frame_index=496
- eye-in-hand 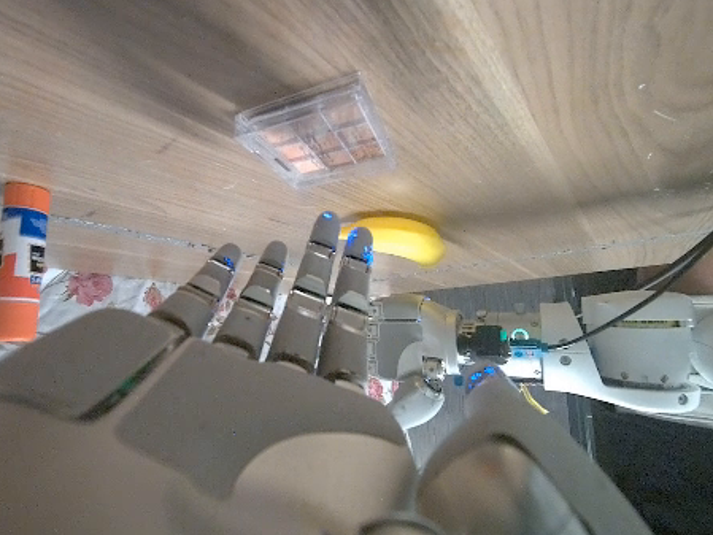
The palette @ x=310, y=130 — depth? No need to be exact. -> about 18 cm
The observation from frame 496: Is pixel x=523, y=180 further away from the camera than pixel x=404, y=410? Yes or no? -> no
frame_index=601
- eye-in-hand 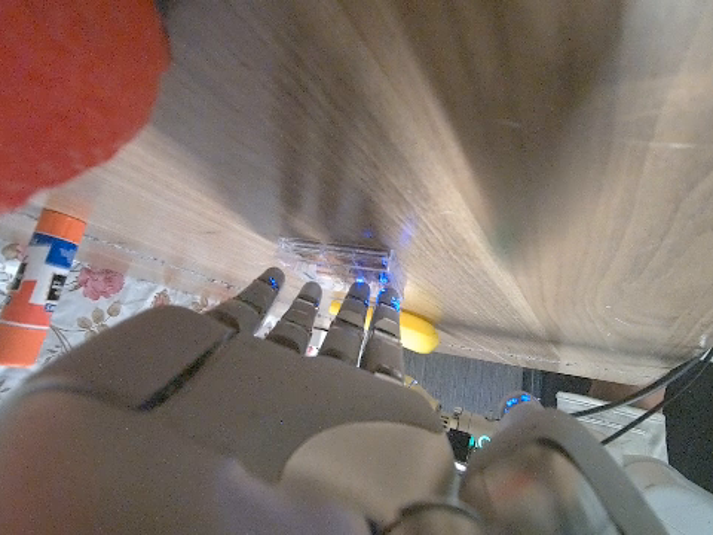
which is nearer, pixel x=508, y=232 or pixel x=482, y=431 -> pixel x=508, y=232
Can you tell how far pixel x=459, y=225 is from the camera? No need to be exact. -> about 13 cm
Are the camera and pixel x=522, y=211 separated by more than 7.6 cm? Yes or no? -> yes
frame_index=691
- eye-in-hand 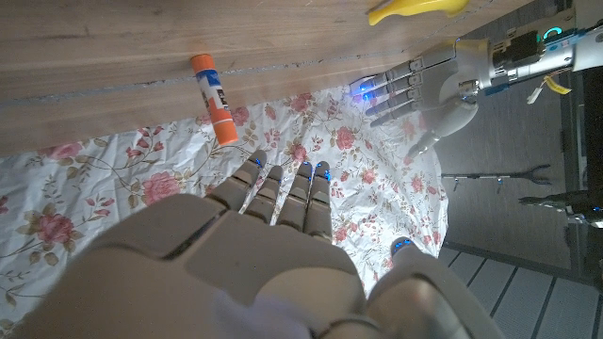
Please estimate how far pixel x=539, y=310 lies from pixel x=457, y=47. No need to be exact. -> about 213 cm
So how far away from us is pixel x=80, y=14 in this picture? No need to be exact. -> about 15 cm
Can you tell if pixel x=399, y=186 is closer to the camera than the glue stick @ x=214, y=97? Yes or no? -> no
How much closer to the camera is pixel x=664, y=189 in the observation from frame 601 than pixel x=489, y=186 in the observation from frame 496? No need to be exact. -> 20 cm
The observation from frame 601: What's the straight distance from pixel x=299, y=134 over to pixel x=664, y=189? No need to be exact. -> about 10 cm
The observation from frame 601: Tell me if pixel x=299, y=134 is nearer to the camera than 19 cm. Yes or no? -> yes
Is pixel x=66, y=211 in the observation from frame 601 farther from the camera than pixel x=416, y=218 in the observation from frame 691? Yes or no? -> no
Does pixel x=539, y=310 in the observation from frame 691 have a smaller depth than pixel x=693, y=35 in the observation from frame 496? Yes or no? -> no
